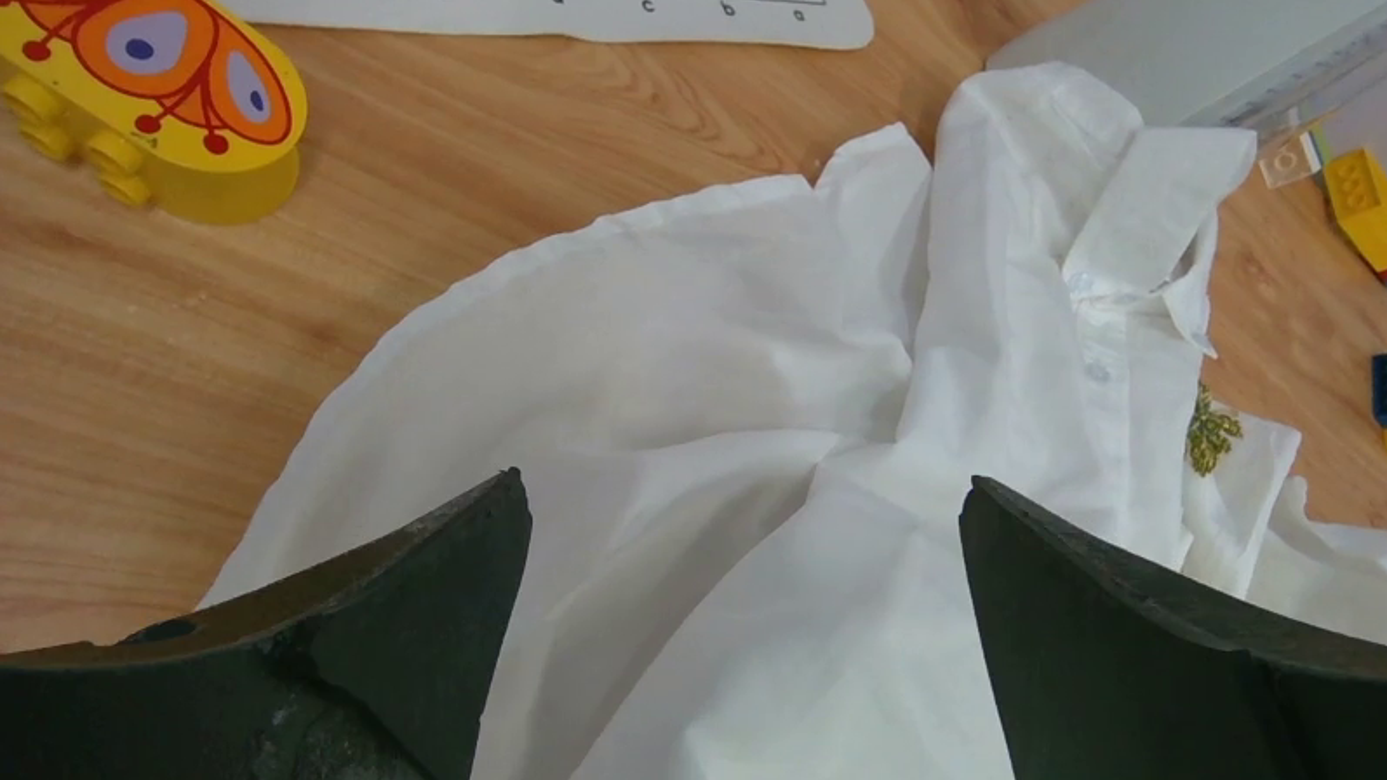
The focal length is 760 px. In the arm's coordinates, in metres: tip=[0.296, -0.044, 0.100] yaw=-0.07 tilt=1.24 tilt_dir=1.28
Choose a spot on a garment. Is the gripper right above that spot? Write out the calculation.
Garment: at (750, 363)
Spot straight below the gripper: (628, 521)
Gap right in the picture ≈ 0.040 m
Gap up in the picture ≈ 0.053 m
Picture right, in the arm's axes = (cos(yaw), sin(yaw)) = (cos(-0.07), sin(-0.07)) = (0.998, -0.070)
Picture up, in the arm's axes = (-sin(yaw), cos(yaw)) = (0.070, 0.998)
Move = gap right × picture right + gap up × picture up = 0.040 × (0.998, -0.070) + 0.053 × (0.070, 0.998) = (0.044, 0.050) m
Target = tip + move = (0.296, -0.044) + (0.044, 0.050) = (0.340, 0.006) m
Length of the move = √(0.044² + 0.050²) = 0.067 m
Lined up (within 0.02 m)? 0.067 ≥ 0.02, so no
